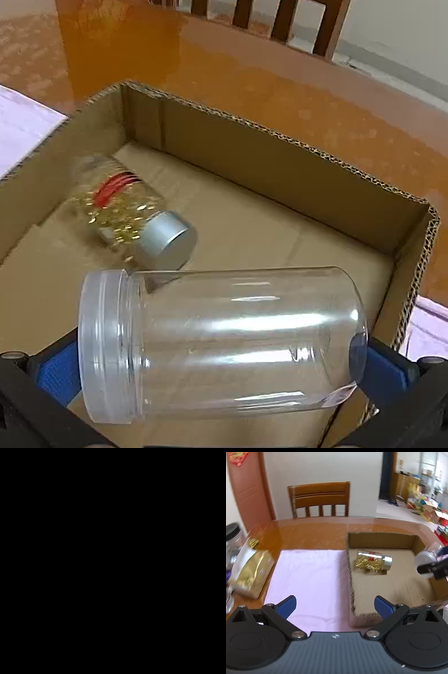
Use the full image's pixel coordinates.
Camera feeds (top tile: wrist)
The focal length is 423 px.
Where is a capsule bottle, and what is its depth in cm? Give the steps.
Pixel: (131, 216)
Edges: (107, 245), (156, 191)
Size in pixels = sqrt((156 - 107)**2 + (245 - 191)**2) = 73 px
Physical size ~ 4.8 cm
Depth = focal length * physical size / size in pixels = 423 * 4.8 / 73 = 27.8 cm
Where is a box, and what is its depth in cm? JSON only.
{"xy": [415, 267], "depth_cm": 22.7}
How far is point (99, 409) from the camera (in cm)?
10.5
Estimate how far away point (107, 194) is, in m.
0.263
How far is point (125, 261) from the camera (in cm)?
28.1
